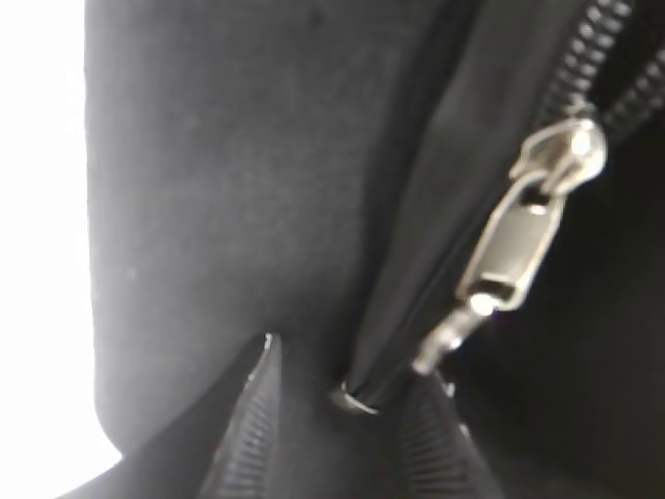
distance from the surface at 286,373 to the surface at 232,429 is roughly 4.6 cm
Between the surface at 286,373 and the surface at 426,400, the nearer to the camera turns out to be the surface at 426,400.
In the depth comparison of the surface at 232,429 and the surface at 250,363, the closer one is the surface at 232,429.
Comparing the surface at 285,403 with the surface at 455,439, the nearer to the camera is the surface at 455,439.
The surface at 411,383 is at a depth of 10.8 cm.
